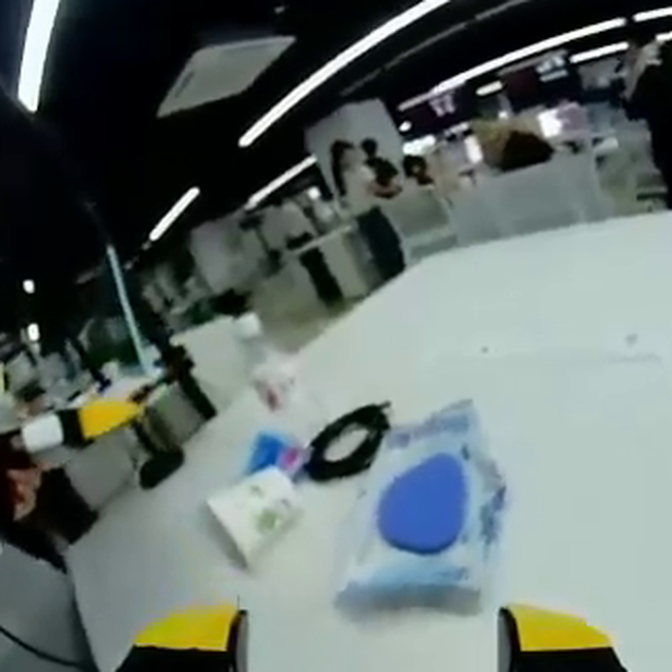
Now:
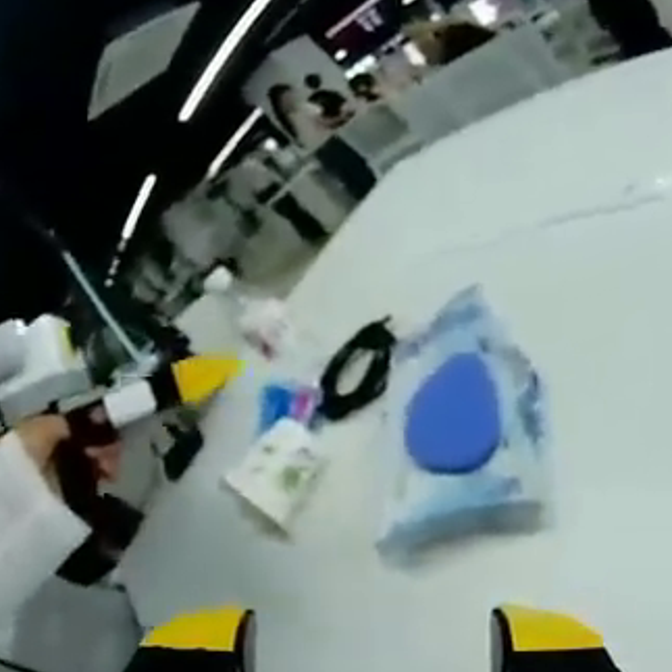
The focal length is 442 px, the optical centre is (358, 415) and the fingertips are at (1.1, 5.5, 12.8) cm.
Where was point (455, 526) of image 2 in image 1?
[405, 596]
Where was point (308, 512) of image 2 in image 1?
[275, 554]
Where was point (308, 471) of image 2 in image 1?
[283, 518]
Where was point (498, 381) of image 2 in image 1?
[470, 486]
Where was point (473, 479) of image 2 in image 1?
[429, 561]
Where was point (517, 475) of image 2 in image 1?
[467, 566]
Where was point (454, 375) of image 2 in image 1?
[434, 471]
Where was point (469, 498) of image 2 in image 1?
[422, 575]
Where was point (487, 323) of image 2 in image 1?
[473, 435]
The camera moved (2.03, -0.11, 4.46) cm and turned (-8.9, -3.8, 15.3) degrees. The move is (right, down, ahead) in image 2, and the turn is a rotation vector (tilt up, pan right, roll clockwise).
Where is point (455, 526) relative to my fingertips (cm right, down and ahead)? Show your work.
Match in image 1: (405, 596)
Lens distortion: too large to triangulate
Estimated depth ≈ 25.6 cm
Right of the camera ≈ 5.8 cm
Down from the camera ≈ 6.7 cm
From the fingertips = (right, down, depth) − fingertips = (5.8, 6.7, 25.6) − (1.1, 5.5, 12.8) = (4.7, 1.2, 12.8) cm
Between the fingers? no
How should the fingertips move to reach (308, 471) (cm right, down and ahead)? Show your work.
Match in image 1: (283, 518)
Lens distortion: small
Without the rotation = (283, 518) rotated by (8.9, 3.8, -15.3) degrees = (334, 460)
Shift in x = 334 − 308 = 26 px
Pixels from centre = 334 − 358 = -24 px
Depth = (focal length × move right − pixels from centre × move ahead) ÷ shift = (442 × 2.03 − (-24) × 4.46) ÷ 26 = (897.26 − (-107.04)) ÷ 26 = 1004.3 ÷ 26 = 38.6 cm
Right of the camera = (x − centre x) × depth ÷ focal length = (308 − 358) × 38.6 ÷ 442 = -4.4 cm
Down from the camera = (y − centre y) × depth ÷ focal length = (471 − 415) × 38.6 ÷ 442 = 4.9 cm
From the fingertips = (right, down, depth) − fingertips = (-4.4, 4.9, 38.6) − (1.1, 5.5, 12.8) = (-5.5, -0.6, 25.8) cm
Between the fingers? no
